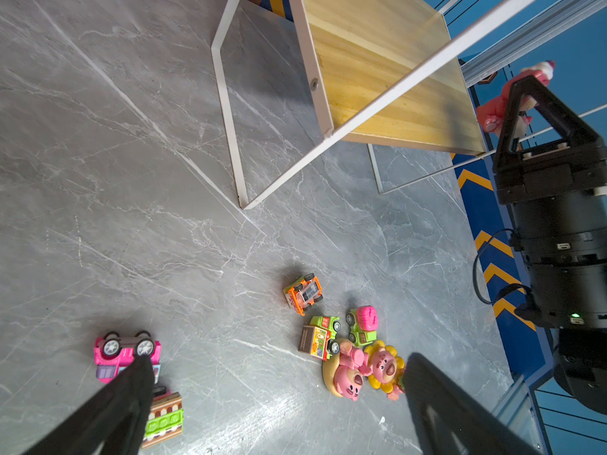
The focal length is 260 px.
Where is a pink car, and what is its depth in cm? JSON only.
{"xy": [114, 349], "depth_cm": 19.0}
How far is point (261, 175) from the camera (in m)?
0.332
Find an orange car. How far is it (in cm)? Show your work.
Location: (304, 291)
Edge pixels: (289, 305), (319, 283)
Apparent size = sqrt((319 - 289)^2 + (305 - 283)^2) = 37 px
Physical size ≈ 4.4 cm
Distance from the camera = focal length * physical size / apparent size = 260 * 4.4 / 37 = 30.9 cm
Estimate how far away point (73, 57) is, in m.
0.242
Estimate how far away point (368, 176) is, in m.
0.459
